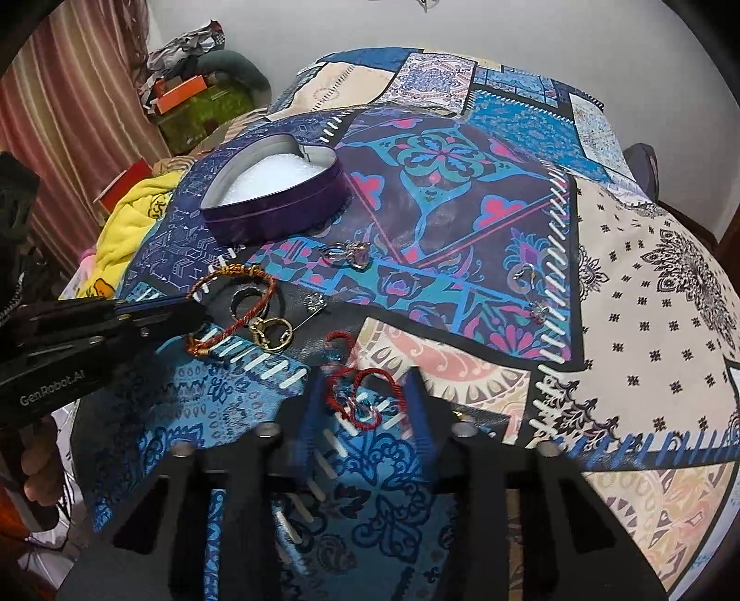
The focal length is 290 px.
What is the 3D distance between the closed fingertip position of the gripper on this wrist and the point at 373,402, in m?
0.016

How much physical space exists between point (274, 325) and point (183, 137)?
177.6cm

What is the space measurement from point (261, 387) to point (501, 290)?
135 mm

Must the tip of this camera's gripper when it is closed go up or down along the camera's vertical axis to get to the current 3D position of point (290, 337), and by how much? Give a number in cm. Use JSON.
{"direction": "up", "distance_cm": 2.1}

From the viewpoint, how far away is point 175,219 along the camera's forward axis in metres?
0.219

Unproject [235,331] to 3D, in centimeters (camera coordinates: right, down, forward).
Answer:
(-6.7, 1.3, 14.2)

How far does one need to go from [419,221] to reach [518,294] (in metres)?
0.076

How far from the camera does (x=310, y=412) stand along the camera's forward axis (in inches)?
3.46

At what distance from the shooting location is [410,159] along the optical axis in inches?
7.40

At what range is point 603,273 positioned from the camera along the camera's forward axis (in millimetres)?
131

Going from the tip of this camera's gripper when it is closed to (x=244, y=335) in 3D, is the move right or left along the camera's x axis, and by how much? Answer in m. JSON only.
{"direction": "left", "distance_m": 0.062}

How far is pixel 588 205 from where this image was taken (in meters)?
0.148

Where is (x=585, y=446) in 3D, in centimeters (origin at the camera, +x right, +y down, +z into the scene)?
(8.5, 5.3, 7.3)

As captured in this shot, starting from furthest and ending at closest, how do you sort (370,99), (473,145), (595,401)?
1. (370,99)
2. (473,145)
3. (595,401)

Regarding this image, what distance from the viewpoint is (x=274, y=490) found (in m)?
0.062

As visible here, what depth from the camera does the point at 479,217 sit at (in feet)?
0.537

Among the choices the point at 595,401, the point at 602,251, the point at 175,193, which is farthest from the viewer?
the point at 175,193

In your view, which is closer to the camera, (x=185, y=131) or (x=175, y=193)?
(x=175, y=193)

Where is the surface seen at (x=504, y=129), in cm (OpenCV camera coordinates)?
(23.0, -28.4, 35.2)

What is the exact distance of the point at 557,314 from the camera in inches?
5.18

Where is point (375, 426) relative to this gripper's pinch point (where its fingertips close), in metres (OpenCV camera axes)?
(0.005, 0.011, -0.022)

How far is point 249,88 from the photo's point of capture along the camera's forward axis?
49.36 inches

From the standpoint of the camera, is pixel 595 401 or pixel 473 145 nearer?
pixel 595 401

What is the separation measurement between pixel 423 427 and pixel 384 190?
0.158 m

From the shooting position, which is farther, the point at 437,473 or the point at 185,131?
the point at 185,131

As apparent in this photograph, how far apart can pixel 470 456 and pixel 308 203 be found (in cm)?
15.8

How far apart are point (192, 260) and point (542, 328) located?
22.5 cm
